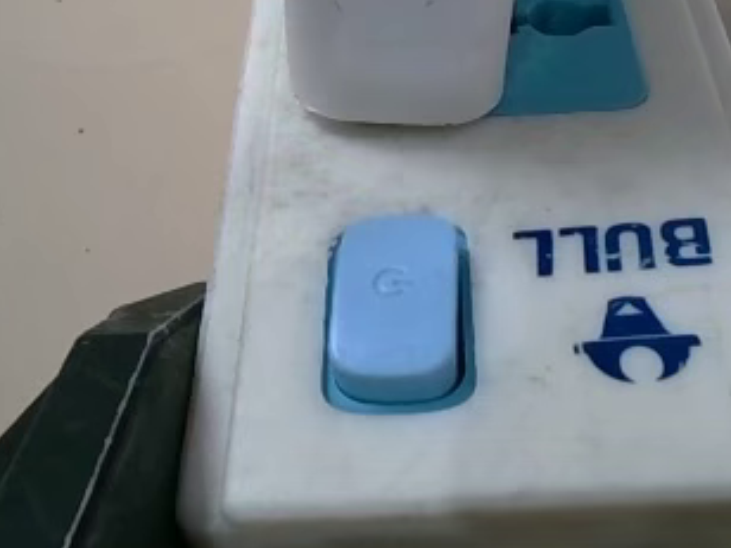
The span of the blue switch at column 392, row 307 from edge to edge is 1.2 cm.
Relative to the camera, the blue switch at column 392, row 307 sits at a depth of 8.0 cm.
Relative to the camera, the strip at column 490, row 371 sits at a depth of 7.9 cm.
